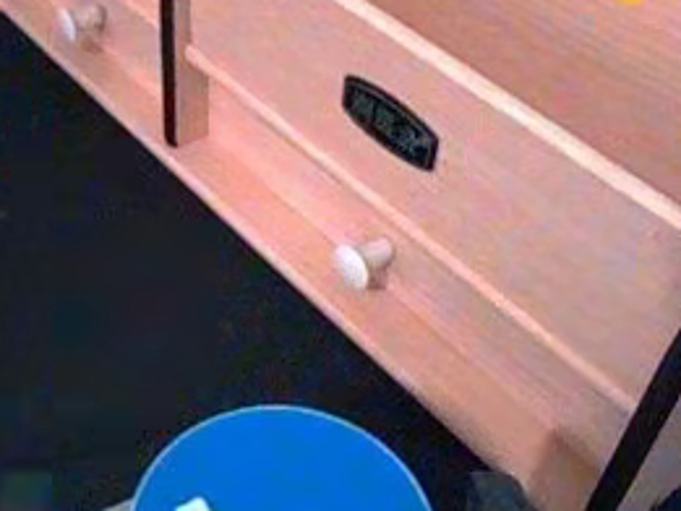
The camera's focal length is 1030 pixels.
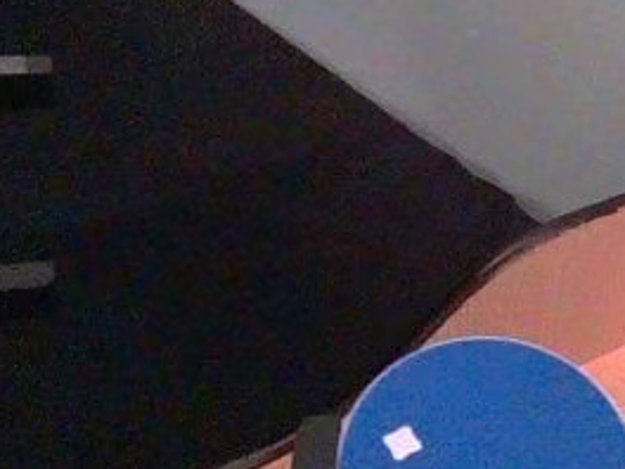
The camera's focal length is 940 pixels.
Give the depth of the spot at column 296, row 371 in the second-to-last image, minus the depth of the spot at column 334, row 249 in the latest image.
-182 mm

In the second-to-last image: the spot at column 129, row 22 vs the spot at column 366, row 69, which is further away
the spot at column 129, row 22

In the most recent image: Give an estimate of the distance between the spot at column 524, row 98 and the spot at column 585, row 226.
219 mm

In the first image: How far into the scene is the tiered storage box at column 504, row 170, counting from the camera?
215 mm

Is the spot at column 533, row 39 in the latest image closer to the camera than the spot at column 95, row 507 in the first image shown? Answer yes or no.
no

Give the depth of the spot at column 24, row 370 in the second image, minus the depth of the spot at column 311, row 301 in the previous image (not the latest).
118 mm

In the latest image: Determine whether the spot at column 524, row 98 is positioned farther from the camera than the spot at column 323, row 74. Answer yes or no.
no

